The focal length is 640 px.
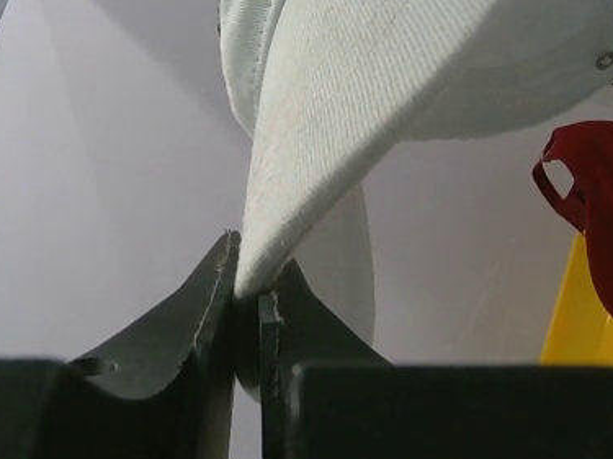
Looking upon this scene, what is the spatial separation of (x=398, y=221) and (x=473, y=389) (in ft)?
2.911

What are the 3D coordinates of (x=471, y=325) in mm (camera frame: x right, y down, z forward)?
(226, 131, 900)

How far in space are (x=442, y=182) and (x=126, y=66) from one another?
50.5cm

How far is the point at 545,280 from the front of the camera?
2.945ft

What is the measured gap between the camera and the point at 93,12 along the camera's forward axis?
96.9 centimetres

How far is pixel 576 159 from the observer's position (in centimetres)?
65.1

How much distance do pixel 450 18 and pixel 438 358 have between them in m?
0.839

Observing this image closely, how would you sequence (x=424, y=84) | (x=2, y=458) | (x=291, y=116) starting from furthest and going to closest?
1. (x=291, y=116)
2. (x=424, y=84)
3. (x=2, y=458)

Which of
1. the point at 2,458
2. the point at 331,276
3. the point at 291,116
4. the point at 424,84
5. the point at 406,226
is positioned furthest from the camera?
the point at 406,226

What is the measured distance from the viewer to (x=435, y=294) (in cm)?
90.5

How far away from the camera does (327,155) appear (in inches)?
4.33

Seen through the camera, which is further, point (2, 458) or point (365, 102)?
point (365, 102)

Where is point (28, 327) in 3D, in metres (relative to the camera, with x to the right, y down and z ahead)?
(-0.408, 0.144, 0.935)

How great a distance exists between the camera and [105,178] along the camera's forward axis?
0.946 m

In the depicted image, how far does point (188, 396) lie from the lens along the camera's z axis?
6.5 cm

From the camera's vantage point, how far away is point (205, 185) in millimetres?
935

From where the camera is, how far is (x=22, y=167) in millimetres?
955

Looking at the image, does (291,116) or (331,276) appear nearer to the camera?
(291,116)

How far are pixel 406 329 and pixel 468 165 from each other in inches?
9.66

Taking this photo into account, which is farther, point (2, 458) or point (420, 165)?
point (420, 165)

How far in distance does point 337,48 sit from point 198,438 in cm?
8.0

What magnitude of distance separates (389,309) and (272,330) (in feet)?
2.721

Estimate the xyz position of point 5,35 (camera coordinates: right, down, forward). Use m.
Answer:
(-0.479, -0.309, 0.975)
